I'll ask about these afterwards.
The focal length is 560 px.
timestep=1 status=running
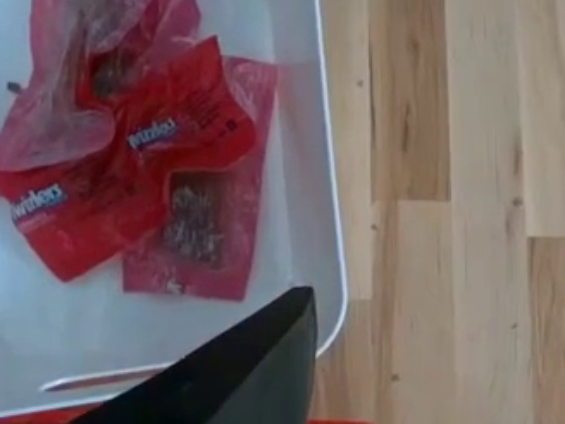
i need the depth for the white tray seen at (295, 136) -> 268 millimetres.
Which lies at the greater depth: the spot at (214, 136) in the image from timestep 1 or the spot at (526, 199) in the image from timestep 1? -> The spot at (526, 199) in the image from timestep 1.
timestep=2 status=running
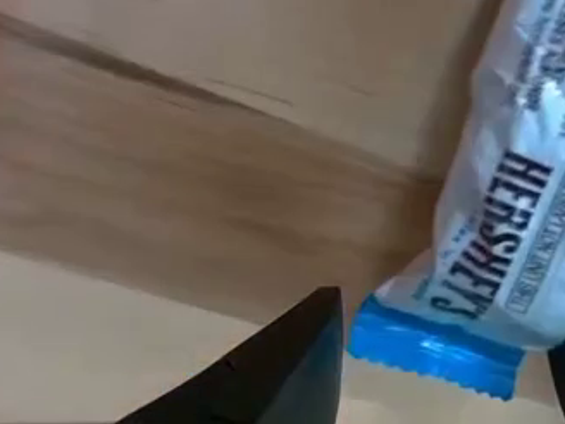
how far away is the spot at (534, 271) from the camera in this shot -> 78 millimetres.
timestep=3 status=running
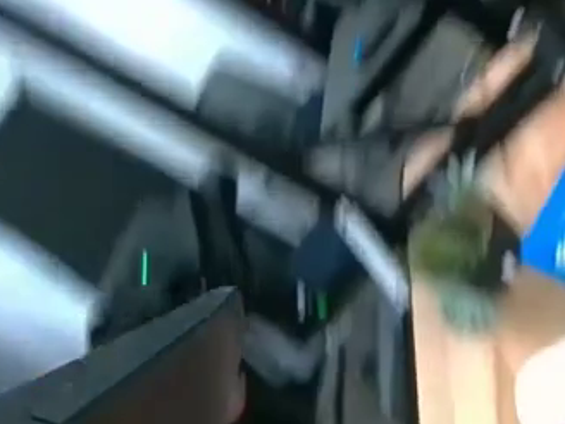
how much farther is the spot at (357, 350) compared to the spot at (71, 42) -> 1918 millimetres.
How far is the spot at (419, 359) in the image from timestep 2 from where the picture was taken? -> 89 millimetres.
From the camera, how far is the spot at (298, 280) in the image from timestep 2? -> 112 millimetres.
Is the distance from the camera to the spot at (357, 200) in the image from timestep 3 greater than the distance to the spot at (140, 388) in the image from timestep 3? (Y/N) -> Y.
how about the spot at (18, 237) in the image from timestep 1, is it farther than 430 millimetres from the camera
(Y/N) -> N.
